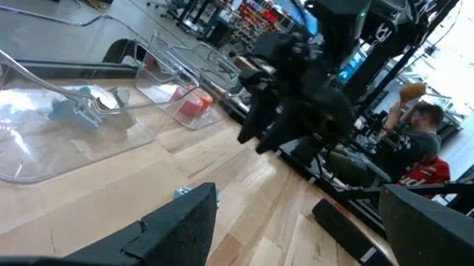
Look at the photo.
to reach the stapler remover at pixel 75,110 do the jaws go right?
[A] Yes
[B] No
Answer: [B]
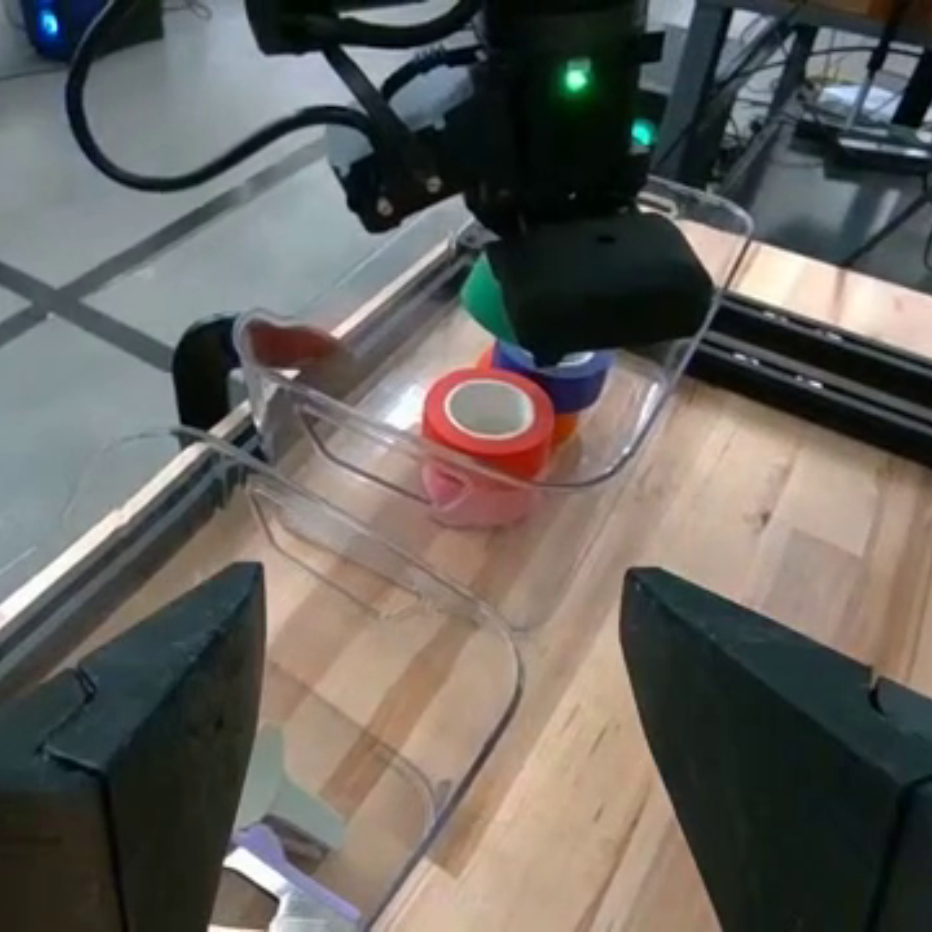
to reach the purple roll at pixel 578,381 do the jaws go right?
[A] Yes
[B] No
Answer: [A]
